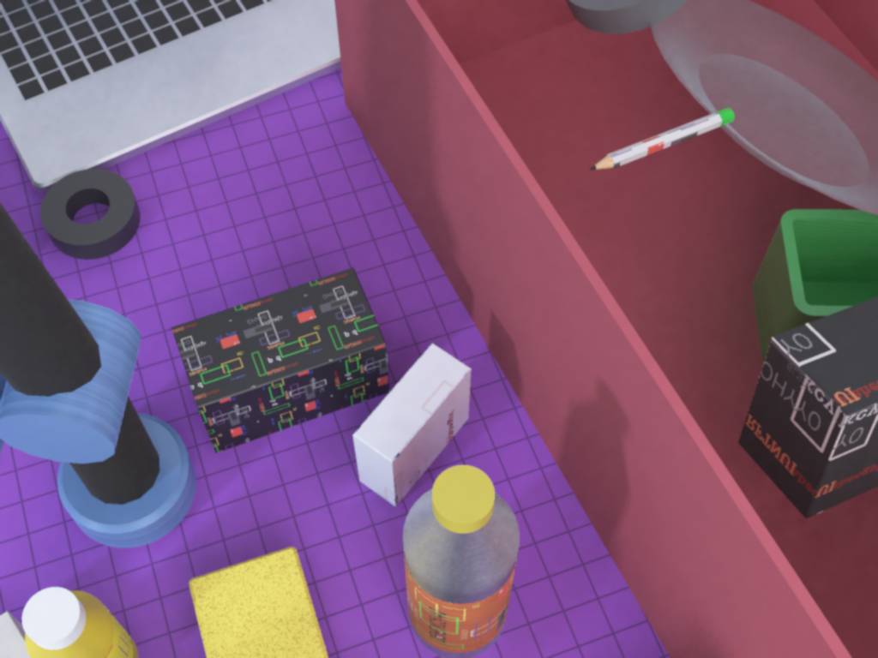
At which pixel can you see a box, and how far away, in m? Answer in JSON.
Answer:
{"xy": [284, 359], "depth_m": 0.736}

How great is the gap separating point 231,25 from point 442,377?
396mm

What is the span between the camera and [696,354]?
32.08 inches

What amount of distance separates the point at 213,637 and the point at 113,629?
0.190 ft

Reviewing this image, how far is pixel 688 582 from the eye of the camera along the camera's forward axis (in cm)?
63.1

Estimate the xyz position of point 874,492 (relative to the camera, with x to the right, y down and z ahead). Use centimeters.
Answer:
(28.3, 10.6, 76.5)

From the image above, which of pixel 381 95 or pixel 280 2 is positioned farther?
pixel 280 2

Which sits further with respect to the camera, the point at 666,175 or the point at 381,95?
the point at 666,175

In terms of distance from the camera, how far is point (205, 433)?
0.79 meters

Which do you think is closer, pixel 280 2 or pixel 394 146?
pixel 394 146

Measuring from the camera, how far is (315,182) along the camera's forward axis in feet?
2.92

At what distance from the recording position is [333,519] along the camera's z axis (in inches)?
29.85

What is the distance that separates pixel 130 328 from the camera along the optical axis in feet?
2.10

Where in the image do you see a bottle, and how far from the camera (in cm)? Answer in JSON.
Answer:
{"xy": [460, 563], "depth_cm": 58.5}

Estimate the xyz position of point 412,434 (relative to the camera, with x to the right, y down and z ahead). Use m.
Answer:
(-0.016, 0.064, 0.707)

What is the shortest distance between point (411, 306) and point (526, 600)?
225mm

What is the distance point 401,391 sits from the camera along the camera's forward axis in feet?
2.37

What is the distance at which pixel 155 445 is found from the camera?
746mm

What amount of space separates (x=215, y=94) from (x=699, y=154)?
1.236 ft
